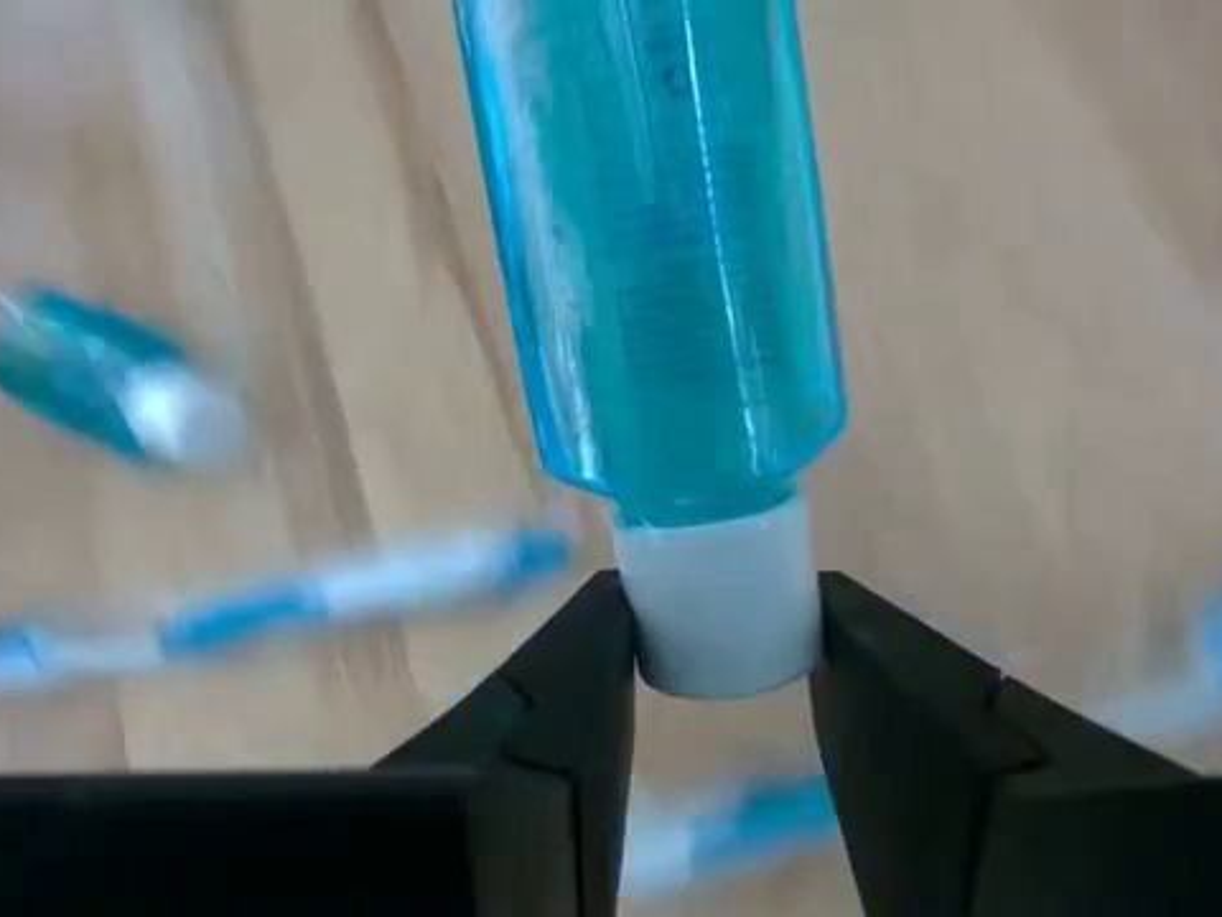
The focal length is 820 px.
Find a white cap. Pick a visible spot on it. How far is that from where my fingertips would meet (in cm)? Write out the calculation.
Where the fingertips would meet: at (717, 602), depth ≈ 10.9 cm
White cap: at (721, 587), depth ≈ 8.4 cm
Forward = object depth - fingertip depth = 8.4 - 10.9 = -2.5 cm
Right of the fingertips ≈ -0.2 cm
Down from the fingertips ≈ -0.6 cm
Straight-line distance = √(forward² + right² + down²) = √((-2.5)² + (-0.2)² + (-0.6)²) = 2.6 cm
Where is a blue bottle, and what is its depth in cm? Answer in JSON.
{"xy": [637, 92], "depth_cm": 7.6}
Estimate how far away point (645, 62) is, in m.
0.075
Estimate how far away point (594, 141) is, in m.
0.077
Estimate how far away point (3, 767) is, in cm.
24.1
